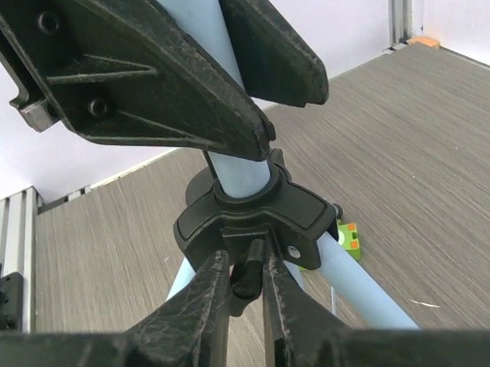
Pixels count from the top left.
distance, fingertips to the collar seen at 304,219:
26 mm
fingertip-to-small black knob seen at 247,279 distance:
8 mm
